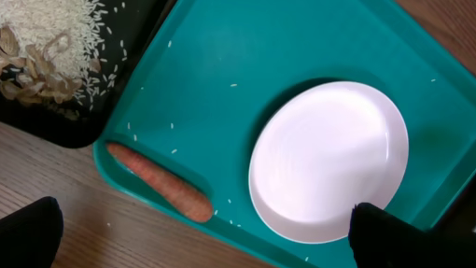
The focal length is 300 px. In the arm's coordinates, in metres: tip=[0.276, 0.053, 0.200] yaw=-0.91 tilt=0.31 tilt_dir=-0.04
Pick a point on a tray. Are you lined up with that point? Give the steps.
Tray: at (277, 30)
Going straight down, the gripper lands at: (163, 96)
Error right in the picture ≈ 0.111 m
Error up in the picture ≈ 0.063 m
Picture right, in the arm's axes = (cos(yaw), sin(yaw)) = (cos(-0.91), sin(-0.91)) = (0.614, -0.790)
Picture up, in the arm's axes = (-sin(yaw), cos(yaw)) = (0.790, 0.614)
Move = error right × picture right + error up × picture up = 0.111 × (0.614, -0.790) + 0.063 × (0.790, 0.614) = (0.118, -0.049) m
New position = tip + move = (0.276, 0.053) + (0.118, -0.049) = (0.394, 0.004) m
Distance to move = √(0.118² + (-0.049)²) = 0.128 m
Lined up (within 0.02 m)? 0.128 ≥ 0.02, so no
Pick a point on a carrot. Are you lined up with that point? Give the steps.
Carrot: at (186, 199)
Going straight down, the gripper lands at: (163, 96)
Error right in the picture ≈ 0.019 m
Error up in the picture ≈ -0.098 m
Picture right, in the arm's axes = (cos(yaw), sin(yaw)) = (cos(-0.91), sin(-0.91)) = (0.614, -0.790)
Picture up, in the arm's axes = (-sin(yaw), cos(yaw)) = (0.790, 0.614)
Move = error right × picture right + error up × picture up = 0.019 × (0.614, -0.790) + (-0.098) × (0.790, 0.614) = (-0.066, -0.075) m
New position = tip + move = (0.276, 0.053) + (-0.066, -0.075) = (0.210, -0.022) m
Distance to move = √((-0.066)² + (-0.075)²) = 0.100 m
Lined up (within 0.02 m)? 0.100 ≥ 0.02, so no
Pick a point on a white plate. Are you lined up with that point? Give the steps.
White plate: at (329, 162)
Going straight down, the gripper lands at: (163, 96)
Error right in the picture ≈ 0.185 m
Error up in the picture ≈ -0.082 m
Picture right, in the arm's axes = (cos(yaw), sin(yaw)) = (cos(-0.91), sin(-0.91)) = (0.614, -0.790)
Picture up, in the arm's axes = (-sin(yaw), cos(yaw)) = (0.790, 0.614)
Move = error right × picture right + error up × picture up = 0.185 × (0.614, -0.790) + (-0.082) × (0.790, 0.614) = (0.049, -0.196) m
New position = tip + move = (0.276, 0.053) + (0.049, -0.196) = (0.325, -0.143) m
Distance to move = √(0.049² + (-0.196)²) = 0.202 m
Lined up (within 0.02 m)? 0.202 ≥ 0.02, so no
